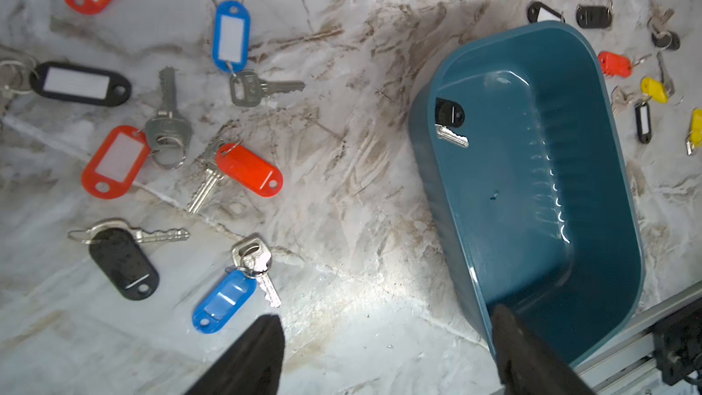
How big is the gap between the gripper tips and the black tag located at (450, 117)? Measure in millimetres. 196 millimetres in a straight line.
